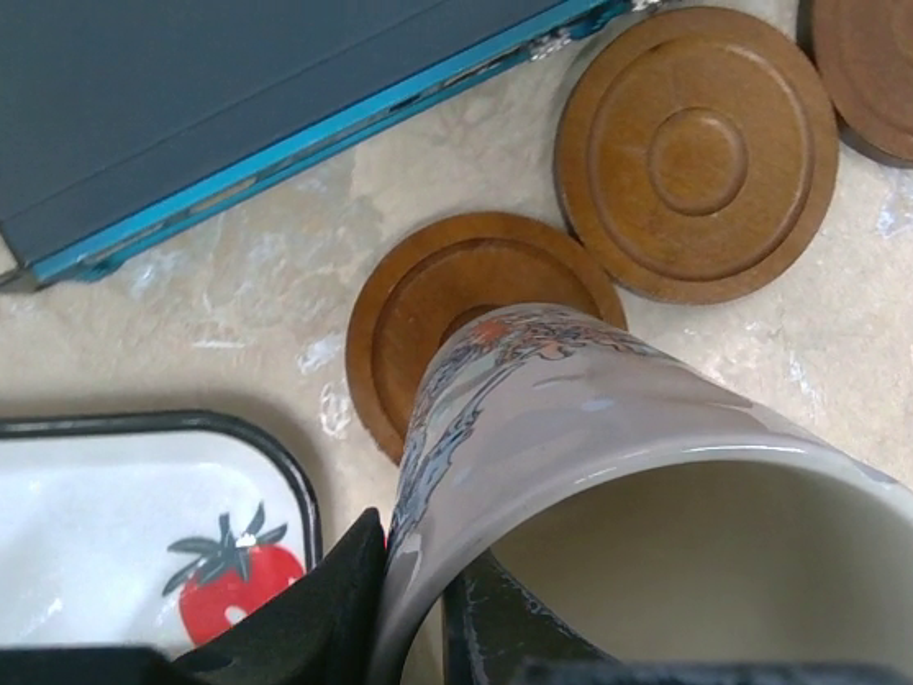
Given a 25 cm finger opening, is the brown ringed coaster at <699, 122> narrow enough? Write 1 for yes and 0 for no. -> 1
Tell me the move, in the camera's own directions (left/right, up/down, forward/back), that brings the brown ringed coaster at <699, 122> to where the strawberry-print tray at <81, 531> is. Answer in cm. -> 23.9 cm left, then 15.7 cm down, then 0.6 cm forward
